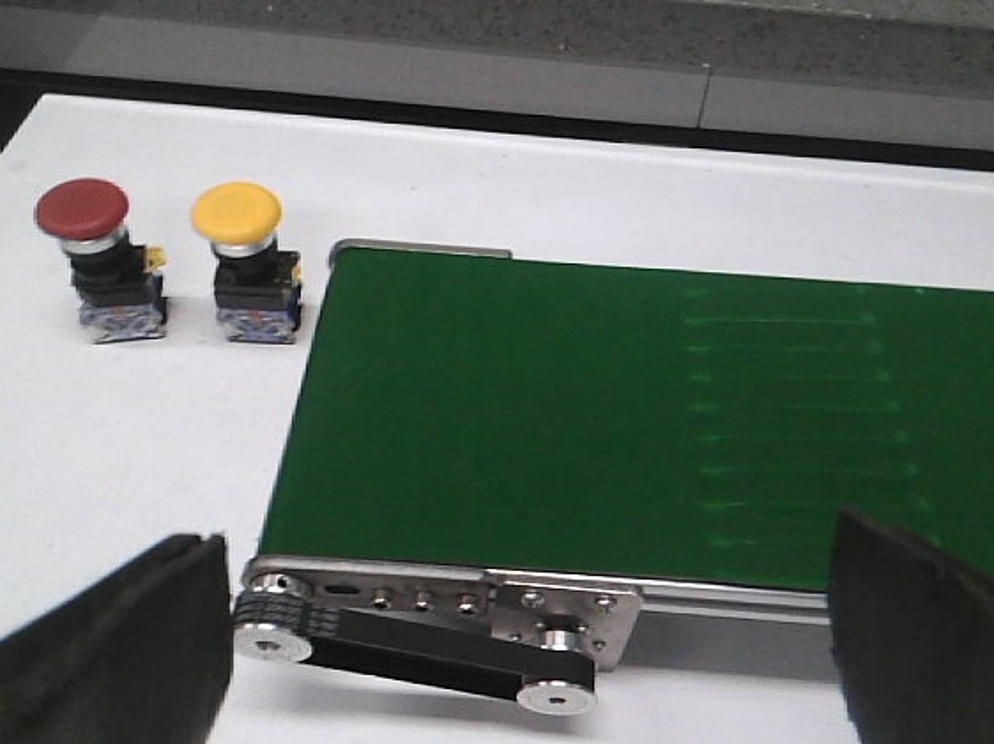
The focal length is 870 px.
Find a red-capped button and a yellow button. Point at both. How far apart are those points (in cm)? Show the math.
Red-capped button: at (80, 211), depth ≈ 37.4 cm
Yellow button: at (234, 212), depth ≈ 38.0 cm
Offset in the image plane ≈ 6.3 cm
Depth offset = 38.0 − 37.4 = 0.6 cm
Total distance = √(offset in the image plane² + depth offset²) = √(6.3² + 0.6²) = 6.3 cm
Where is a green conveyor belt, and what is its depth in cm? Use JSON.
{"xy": [513, 414], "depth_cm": 32.9}
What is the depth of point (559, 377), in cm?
34.1
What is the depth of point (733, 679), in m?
0.337
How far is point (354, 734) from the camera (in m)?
0.318
